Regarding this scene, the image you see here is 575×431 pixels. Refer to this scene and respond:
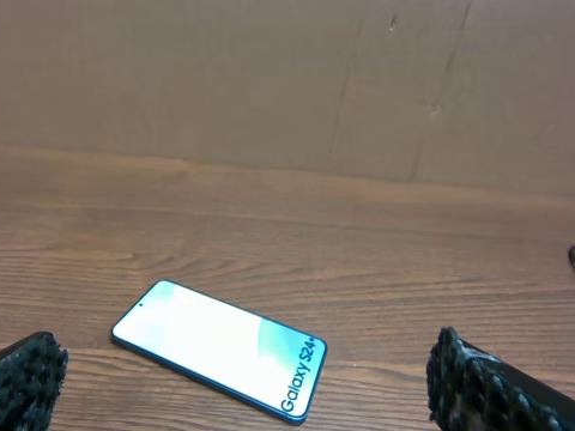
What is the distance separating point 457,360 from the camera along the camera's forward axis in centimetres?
9.1

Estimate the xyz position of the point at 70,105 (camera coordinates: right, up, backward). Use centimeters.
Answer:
(-32.2, 16.3, -54.7)

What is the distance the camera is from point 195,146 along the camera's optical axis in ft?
1.967

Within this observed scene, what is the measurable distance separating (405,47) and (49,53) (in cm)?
49.9

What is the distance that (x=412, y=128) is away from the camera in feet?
2.059

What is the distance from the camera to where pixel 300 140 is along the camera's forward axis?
2.019 feet

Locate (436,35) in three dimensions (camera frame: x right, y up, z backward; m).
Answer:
(0.207, 0.253, -0.564)

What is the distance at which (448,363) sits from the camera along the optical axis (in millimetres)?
96

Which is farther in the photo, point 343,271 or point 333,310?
point 343,271

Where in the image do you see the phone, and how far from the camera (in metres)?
[240,383], 0.268 metres

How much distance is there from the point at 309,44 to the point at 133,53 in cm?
24.6

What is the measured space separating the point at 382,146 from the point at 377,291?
0.309m

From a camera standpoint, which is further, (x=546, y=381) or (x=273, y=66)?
(x=273, y=66)

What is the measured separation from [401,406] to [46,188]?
1.509 feet

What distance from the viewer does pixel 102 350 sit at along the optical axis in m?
0.280

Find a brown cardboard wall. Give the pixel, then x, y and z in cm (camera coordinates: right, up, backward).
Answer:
(250, 83), at (-5.4, 19.3, -56.4)

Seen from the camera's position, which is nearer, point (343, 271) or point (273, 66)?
point (343, 271)

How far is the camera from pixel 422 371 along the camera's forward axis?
1.044 feet

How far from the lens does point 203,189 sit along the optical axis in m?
0.528
